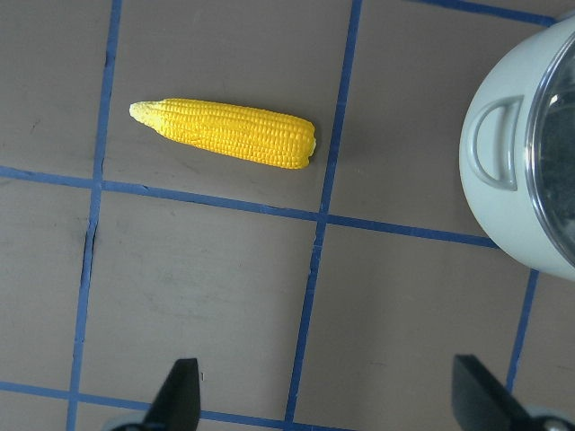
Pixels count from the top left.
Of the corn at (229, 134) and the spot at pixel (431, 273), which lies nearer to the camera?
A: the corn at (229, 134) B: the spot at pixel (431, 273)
A
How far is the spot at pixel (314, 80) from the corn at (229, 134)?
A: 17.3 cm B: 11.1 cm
B
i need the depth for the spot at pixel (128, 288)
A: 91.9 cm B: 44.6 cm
B
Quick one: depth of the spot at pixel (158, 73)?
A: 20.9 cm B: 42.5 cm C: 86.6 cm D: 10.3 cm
B
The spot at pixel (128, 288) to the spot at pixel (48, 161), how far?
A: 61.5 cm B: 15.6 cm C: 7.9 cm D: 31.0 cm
B
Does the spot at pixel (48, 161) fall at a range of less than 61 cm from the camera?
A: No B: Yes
B
